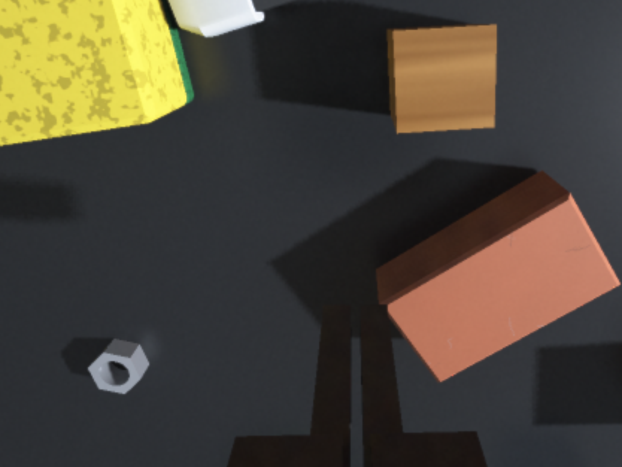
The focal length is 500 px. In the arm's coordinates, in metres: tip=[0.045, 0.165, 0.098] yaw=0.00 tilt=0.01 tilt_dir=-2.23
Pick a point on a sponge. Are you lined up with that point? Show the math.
Sponge: at (24, 9)
Spot straight below the gripper: (355, 225)
Error right in the picture ≈ -0.076 m
Error up in the picture ≈ 0.069 m
Picture right, in the arm's axes = (cos(yaw), sin(yaw)) = (cos(0.00), sin(0.00)) = (1.000, 0.000)
Picture up, in the arm's axes = (-sin(yaw), cos(yaw)) = (0.000, 1.000)
Move = error right × picture right + error up × picture up = -0.076 × (1.000, 0.000) + 0.069 × (0.000, 1.000) = (-0.076, 0.069) m
Target = tip + move = (0.045, 0.165) + (-0.076, 0.069) = (-0.031, 0.234) m
Length of the move = √((-0.076)² + 0.069²) = 0.103 m
Lined up (within 0.02 m)? 0.103 ≥ 0.02, so no
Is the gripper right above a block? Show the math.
Block: at (494, 276)
Spot straight below the gripper: (355, 225)
Error right in the picture ≈ 0.042 m
Error up in the picture ≈ -0.007 m
Picture right, in the arm's axes = (cos(yaw), sin(yaw)) = (cos(0.00), sin(0.00)) = (1.000, 0.000)
Picture up, in the arm's axes = (-sin(yaw), cos(yaw)) = (0.000, 1.000)
Move = error right × picture right + error up × picture up = 0.042 × (1.000, 0.000) + (-0.007) × (0.000, 1.000) = (0.042, -0.007) m
Target = tip + move = (0.045, 0.165) + (0.042, -0.007) = (0.087, 0.158) m
Length of the move = √(0.042² + (-0.007)²) = 0.043 m
Lined up (within 0.02 m)? 0.043 ≥ 0.02, so no
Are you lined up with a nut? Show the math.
Nut: at (114, 373)
Spot straight below the gripper: (355, 225)
Error right in the picture ≈ -0.090 m
Error up in the picture ≈ -0.057 m
Picture right, in the arm's axes = (cos(yaw), sin(yaw)) = (cos(0.00), sin(0.00)) = (1.000, 0.000)
Picture up, in the arm's axes = (-sin(yaw), cos(yaw)) = (0.000, 1.000)
Move = error right × picture right + error up × picture up = -0.090 × (1.000, 0.000) + (-0.057) × (0.000, 1.000) = (-0.090, -0.057) m
Target = tip + move = (0.045, 0.165) + (-0.090, -0.057) = (-0.045, 0.108) m
Length of the move = √((-0.090)² + (-0.057)²) = 0.107 m
Lined up (within 0.02 m)? 0.107 ≥ 0.02, so no
